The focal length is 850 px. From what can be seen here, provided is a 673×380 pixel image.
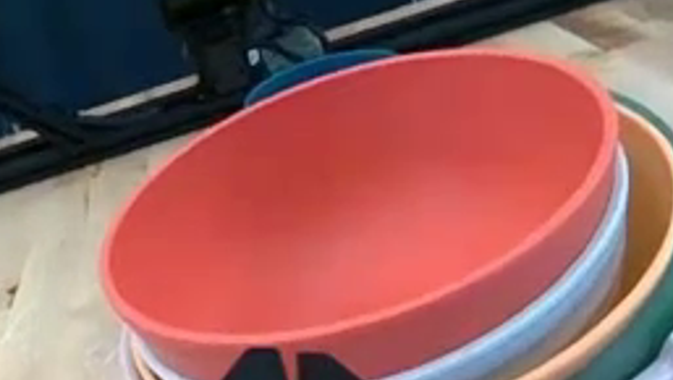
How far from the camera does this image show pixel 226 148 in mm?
305

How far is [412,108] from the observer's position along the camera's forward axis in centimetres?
30.6

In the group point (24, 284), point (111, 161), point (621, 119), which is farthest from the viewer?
point (111, 161)

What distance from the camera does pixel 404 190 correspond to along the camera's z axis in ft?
1.019

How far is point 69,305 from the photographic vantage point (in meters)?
0.507

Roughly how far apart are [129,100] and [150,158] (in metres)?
0.182

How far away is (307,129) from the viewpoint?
313 mm

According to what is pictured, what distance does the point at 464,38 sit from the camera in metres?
0.765

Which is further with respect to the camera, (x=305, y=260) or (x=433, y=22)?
(x=433, y=22)

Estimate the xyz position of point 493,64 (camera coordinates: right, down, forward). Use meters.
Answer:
(0.048, -0.039, 0.282)

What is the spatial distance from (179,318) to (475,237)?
0.336 ft

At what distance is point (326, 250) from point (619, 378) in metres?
0.129

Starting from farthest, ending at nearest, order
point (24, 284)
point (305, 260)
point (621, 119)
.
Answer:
1. point (24, 284)
2. point (305, 260)
3. point (621, 119)

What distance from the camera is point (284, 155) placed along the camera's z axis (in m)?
0.312

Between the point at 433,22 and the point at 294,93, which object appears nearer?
the point at 294,93

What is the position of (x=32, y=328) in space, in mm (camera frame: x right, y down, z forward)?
(-183, 83, 490)

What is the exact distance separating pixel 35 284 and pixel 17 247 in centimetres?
8.4

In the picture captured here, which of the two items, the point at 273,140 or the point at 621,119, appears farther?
the point at 273,140

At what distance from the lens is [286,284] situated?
0.303 metres

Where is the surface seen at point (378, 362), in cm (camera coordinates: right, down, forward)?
(0.9, 3.8, 18.8)

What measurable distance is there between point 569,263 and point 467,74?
0.341 feet

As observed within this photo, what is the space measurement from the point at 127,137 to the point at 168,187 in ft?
1.580

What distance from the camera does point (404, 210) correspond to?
0.310m
